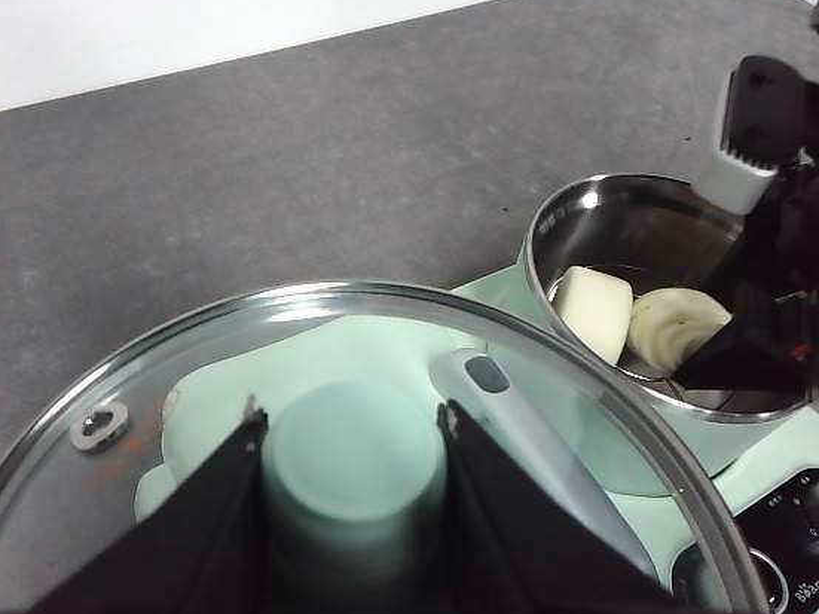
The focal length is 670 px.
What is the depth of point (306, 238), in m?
0.53
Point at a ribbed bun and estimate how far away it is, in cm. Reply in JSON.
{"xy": [671, 326], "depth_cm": 35.6}
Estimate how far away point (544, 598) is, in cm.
6.9
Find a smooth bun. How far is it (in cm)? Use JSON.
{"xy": [593, 311], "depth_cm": 35.2}
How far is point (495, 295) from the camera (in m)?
0.43
